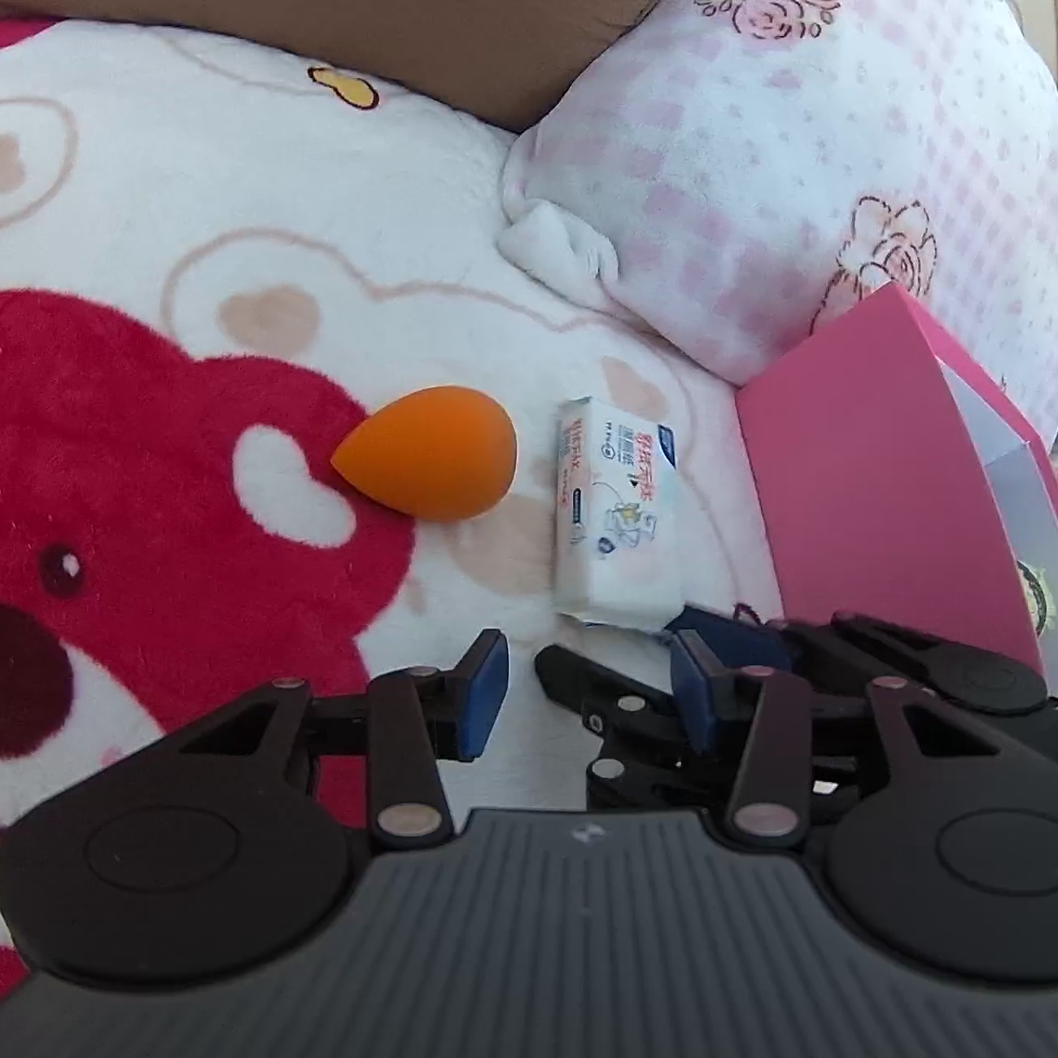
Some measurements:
the pink checked pillow located at (824, 163) camera range	26.4 centimeters
the white tissue pack located at (616, 505) span	8.1 centimeters
shallower of the fluffy white blanket located at (132, 245) and the open pink box located at (889, 505)	The fluffy white blanket
the orange teardrop sponge located at (429, 452) z distance from camera	16.4 centimeters
